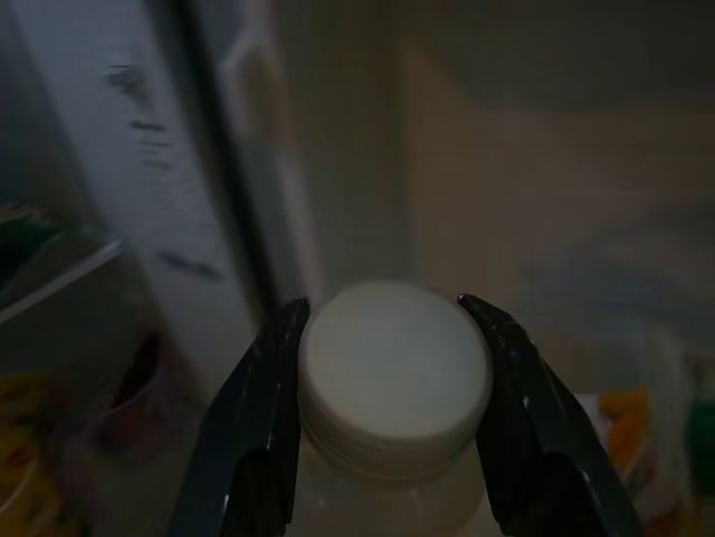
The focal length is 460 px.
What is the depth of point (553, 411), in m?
0.069
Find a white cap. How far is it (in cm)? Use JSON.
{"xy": [396, 383], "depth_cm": 7.6}
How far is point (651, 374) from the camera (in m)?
0.155
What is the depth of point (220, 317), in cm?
34.0
